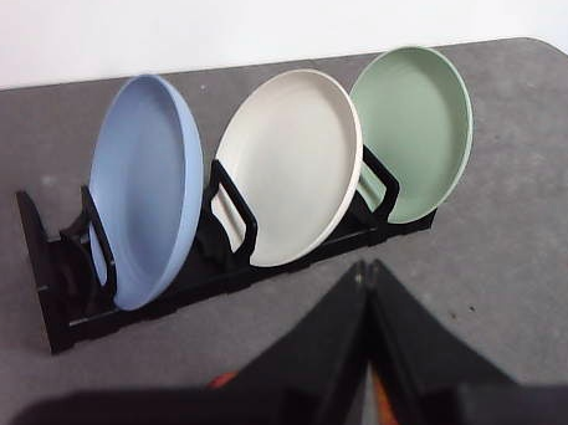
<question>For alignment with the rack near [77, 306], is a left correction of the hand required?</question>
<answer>Yes</answer>
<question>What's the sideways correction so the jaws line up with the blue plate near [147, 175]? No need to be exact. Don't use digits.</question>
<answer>Two hundred two millimetres left</answer>
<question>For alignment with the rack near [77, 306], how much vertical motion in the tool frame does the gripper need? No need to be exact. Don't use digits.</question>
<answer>Two hundred ten millimetres down</answer>
